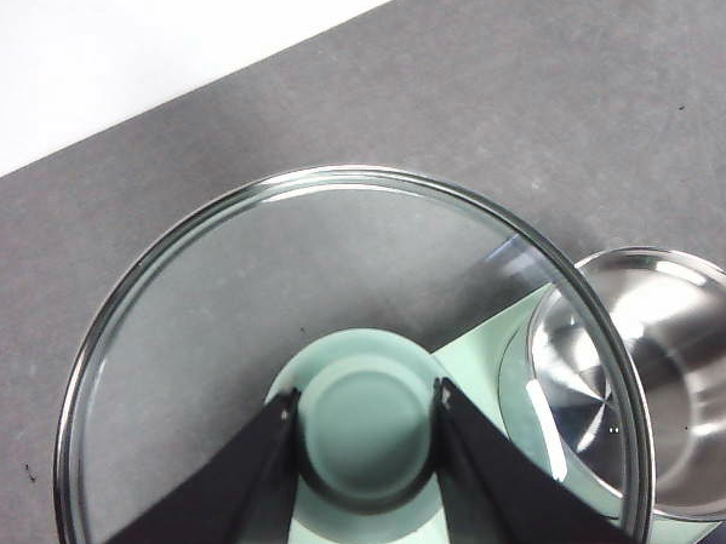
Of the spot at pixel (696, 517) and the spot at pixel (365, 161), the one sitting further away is the spot at pixel (365, 161).
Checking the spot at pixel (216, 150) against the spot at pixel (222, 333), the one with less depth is the spot at pixel (222, 333).
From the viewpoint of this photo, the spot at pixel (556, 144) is 547 mm away.
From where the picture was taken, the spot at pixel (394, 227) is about 510 mm away.
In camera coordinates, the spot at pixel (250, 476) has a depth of 84 mm.
